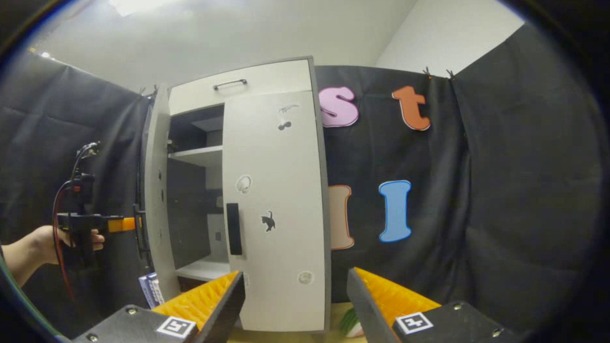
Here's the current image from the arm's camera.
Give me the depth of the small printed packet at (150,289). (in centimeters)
53.5 cm

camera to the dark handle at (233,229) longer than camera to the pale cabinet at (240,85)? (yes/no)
No

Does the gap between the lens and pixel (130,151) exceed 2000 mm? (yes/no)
No

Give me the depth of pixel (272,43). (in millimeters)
1969 mm

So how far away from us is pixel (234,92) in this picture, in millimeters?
599 mm

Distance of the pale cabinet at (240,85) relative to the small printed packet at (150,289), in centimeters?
95.6 cm

